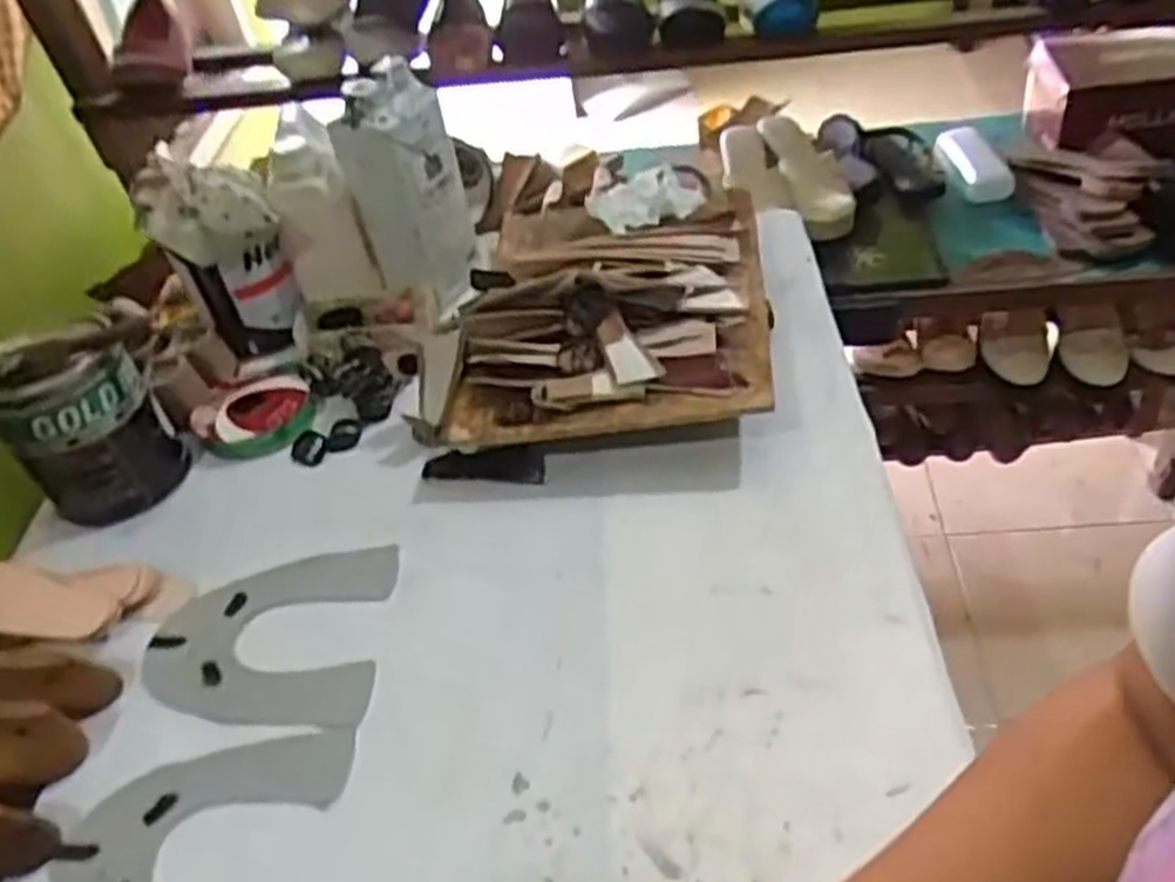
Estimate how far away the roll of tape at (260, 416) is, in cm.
81.4
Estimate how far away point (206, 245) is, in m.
0.800
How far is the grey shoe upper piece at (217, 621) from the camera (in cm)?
65.6
